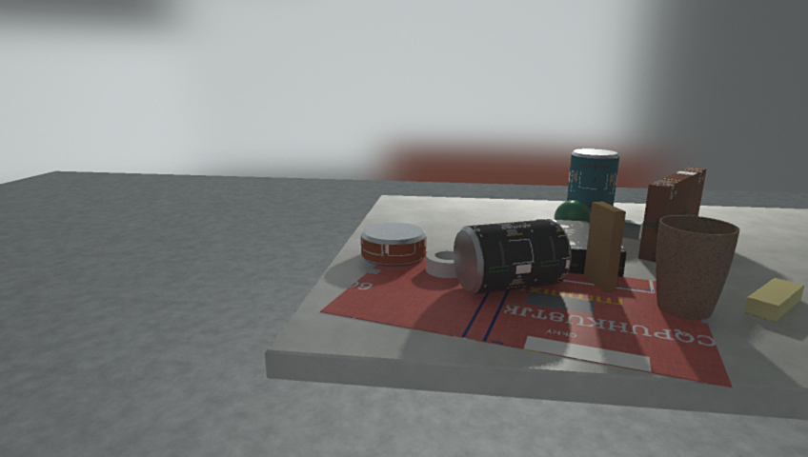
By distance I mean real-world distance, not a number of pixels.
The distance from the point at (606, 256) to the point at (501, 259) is 0.125 m.
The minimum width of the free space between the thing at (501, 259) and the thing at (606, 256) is 0.040 m.
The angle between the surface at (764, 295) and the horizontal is 0 degrees.
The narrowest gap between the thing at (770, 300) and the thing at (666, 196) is 0.124 m.
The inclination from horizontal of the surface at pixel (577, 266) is 90 degrees.
